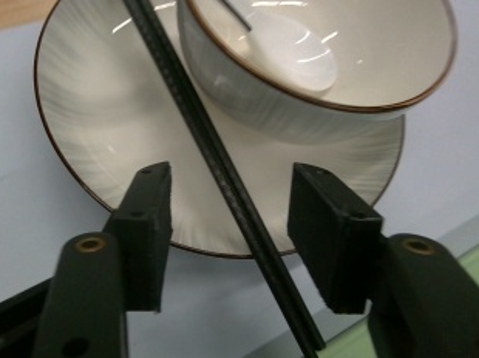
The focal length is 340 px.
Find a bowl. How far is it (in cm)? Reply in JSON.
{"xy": [387, 39], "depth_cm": 15.9}
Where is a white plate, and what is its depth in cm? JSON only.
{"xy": [112, 119], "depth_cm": 17.0}
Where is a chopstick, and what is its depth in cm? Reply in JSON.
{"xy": [275, 273], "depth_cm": 12.8}
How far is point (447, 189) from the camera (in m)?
0.198
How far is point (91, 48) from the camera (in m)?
0.176
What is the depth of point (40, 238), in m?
0.154
